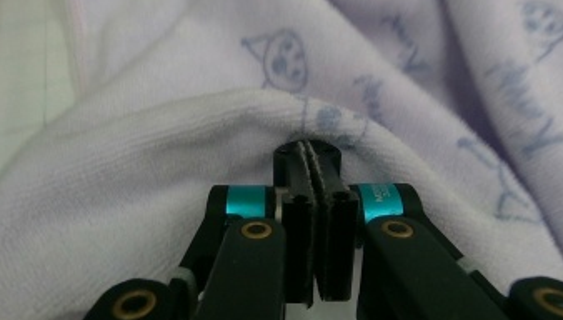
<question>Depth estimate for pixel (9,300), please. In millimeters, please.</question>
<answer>about 102 mm</answer>
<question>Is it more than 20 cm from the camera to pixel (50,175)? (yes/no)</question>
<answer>no</answer>
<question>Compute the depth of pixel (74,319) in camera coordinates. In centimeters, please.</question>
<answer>about 8.7 cm</answer>
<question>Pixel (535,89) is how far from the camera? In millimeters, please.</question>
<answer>about 139 mm</answer>
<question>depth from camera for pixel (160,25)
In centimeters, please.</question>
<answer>about 15.4 cm</answer>
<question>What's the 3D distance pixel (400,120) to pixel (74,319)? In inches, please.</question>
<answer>about 4.3 in</answer>
